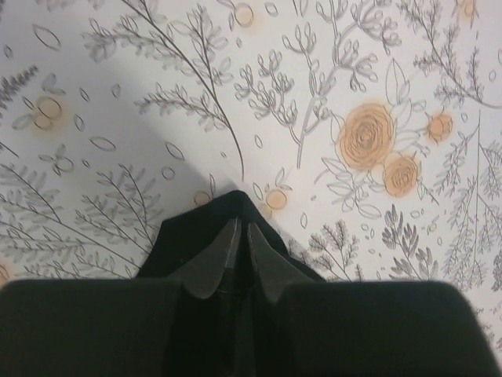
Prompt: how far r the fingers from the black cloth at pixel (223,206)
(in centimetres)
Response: I'd put it at 2.0 cm.

